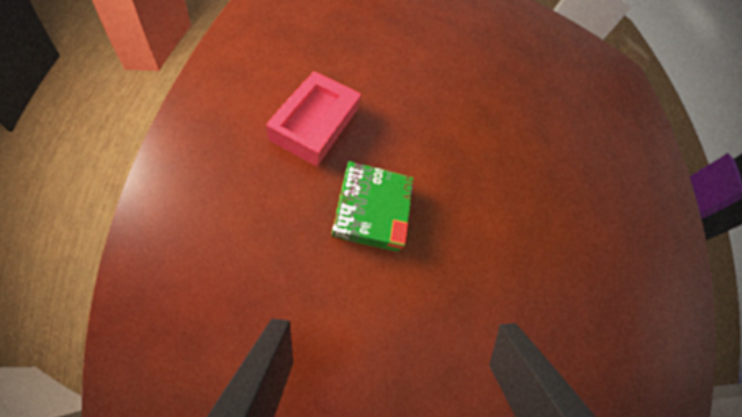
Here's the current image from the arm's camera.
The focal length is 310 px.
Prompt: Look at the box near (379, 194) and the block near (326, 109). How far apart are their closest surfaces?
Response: 29 mm

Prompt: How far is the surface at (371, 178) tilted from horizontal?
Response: 0°

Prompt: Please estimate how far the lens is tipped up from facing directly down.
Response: 24°

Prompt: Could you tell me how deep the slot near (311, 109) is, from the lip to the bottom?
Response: 8 mm

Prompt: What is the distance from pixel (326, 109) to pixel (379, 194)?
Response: 113 mm

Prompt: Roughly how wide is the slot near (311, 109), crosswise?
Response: 31 mm

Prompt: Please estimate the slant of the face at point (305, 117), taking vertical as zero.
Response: 90°

